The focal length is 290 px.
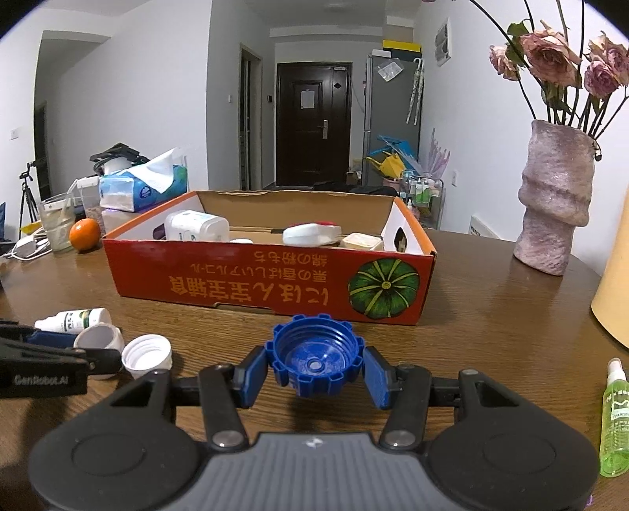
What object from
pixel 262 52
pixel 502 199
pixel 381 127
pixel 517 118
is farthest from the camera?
pixel 262 52

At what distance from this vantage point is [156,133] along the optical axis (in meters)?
2.272

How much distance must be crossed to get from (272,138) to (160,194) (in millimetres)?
4297

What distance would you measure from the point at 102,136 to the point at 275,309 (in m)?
3.487

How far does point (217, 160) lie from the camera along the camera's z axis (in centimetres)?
262.3

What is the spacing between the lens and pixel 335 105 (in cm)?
386.4

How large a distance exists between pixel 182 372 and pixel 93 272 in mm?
273

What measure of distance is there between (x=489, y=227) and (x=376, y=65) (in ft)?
7.035

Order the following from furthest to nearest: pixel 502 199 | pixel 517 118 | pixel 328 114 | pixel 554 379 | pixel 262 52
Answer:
1. pixel 328 114
2. pixel 262 52
3. pixel 502 199
4. pixel 517 118
5. pixel 554 379

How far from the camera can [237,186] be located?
10.670ft

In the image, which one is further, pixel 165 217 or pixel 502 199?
pixel 502 199

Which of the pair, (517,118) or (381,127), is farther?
(381,127)

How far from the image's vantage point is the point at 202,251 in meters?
0.235

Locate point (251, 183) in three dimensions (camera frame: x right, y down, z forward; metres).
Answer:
(-0.857, -1.332, 3.693)

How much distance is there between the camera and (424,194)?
1664 mm

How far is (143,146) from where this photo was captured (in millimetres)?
2330

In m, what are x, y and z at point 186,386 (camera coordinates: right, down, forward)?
(-0.044, 0.035, 0.089)

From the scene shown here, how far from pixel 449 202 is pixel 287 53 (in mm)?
3778

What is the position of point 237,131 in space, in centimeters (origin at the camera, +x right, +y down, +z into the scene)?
(-89.8, -175.6, 296.6)

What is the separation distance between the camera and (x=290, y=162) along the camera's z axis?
4.386 metres

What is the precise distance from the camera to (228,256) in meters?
0.235

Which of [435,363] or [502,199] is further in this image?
[502,199]

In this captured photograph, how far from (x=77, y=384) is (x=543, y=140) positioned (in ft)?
1.866
